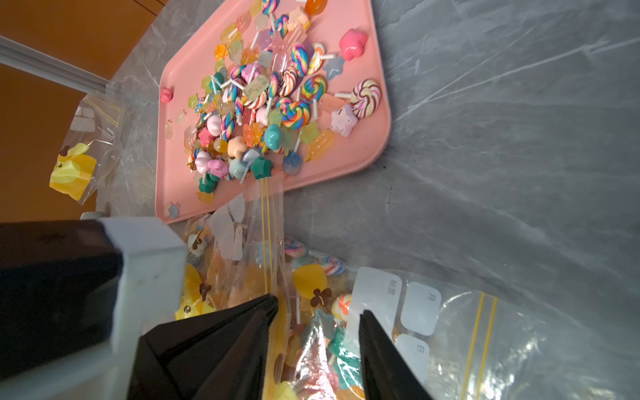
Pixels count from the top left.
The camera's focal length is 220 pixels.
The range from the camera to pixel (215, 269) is 230 millimetres.
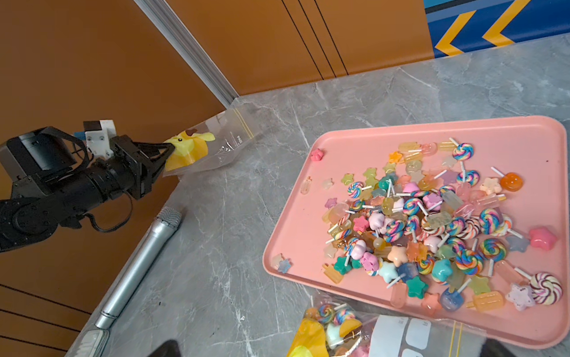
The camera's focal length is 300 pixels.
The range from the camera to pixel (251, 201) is 599 millimetres.
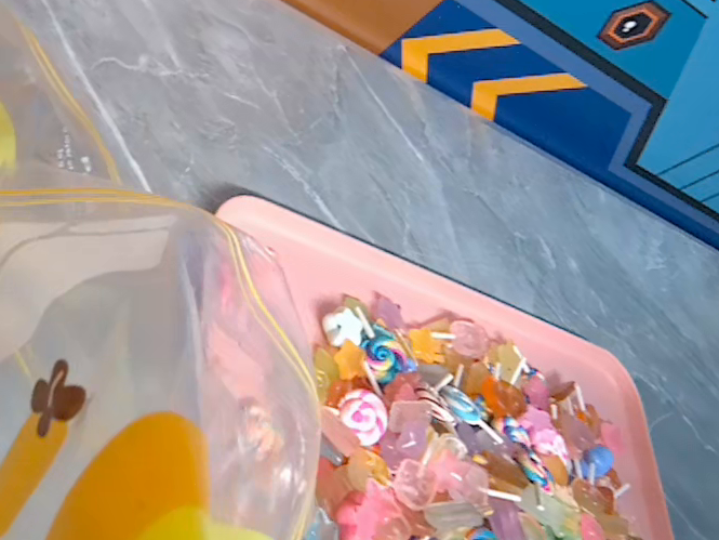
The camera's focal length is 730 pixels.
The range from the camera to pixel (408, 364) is 439 millimetres.
